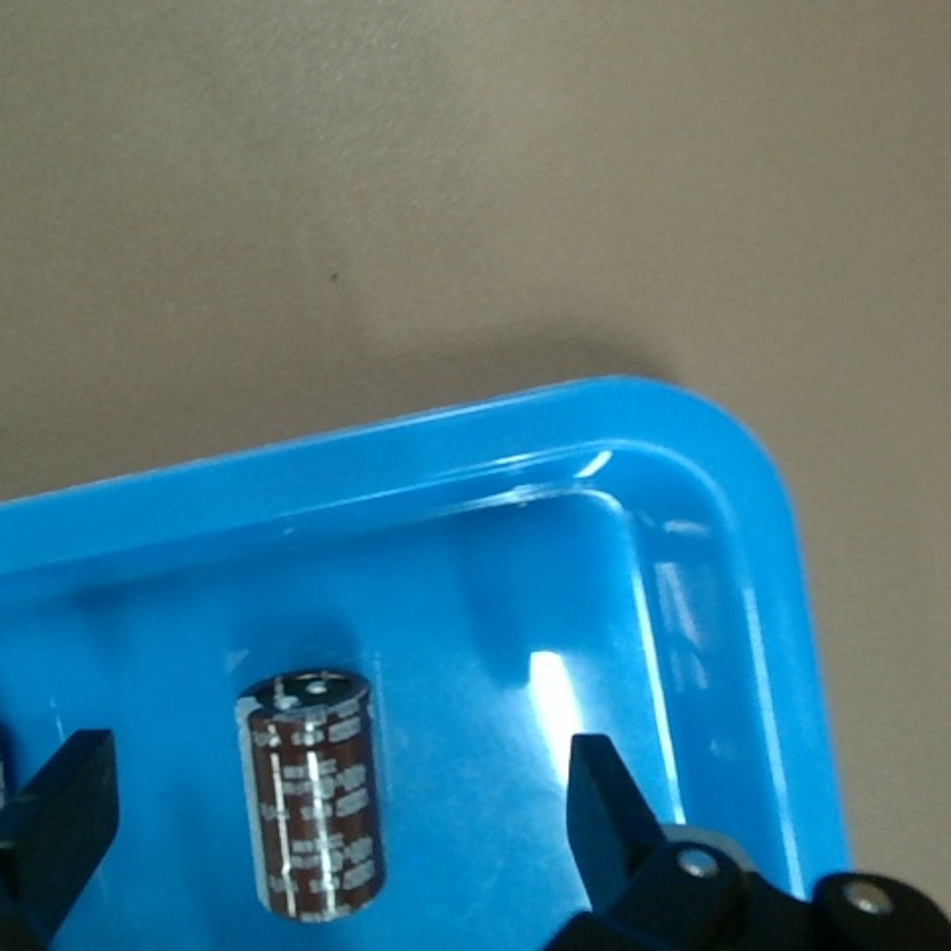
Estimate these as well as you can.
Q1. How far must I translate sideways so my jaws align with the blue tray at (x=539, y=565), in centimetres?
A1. 4.6cm right.

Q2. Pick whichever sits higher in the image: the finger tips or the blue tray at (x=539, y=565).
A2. The blue tray at (x=539, y=565).

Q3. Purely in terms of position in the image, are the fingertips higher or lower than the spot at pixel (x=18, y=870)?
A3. Higher.

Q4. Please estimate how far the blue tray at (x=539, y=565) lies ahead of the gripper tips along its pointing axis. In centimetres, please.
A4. 2.2cm.

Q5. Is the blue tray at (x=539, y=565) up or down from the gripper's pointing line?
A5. Up.

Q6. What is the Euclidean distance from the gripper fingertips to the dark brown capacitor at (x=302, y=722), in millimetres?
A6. 17mm.

